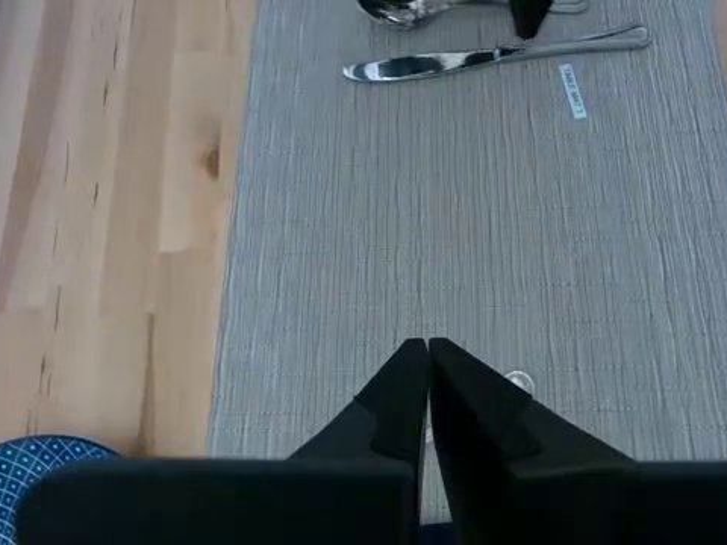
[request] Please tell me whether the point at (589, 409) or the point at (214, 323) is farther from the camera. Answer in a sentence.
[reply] The point at (214, 323) is the more distant one.
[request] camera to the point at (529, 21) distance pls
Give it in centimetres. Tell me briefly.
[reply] Roughly 34.1 centimetres.
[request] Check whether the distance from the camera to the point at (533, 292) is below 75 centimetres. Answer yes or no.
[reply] yes
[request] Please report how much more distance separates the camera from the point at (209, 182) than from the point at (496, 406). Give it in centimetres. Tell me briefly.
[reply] Roughly 32.1 centimetres.
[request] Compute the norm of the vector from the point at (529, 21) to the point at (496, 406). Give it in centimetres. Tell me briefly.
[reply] Straight line: 34.8 centimetres.
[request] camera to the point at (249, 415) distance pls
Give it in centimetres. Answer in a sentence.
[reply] I'd say 33.1 centimetres.
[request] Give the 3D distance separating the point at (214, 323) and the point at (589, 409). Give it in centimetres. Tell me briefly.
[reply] Best guess: 25.9 centimetres.
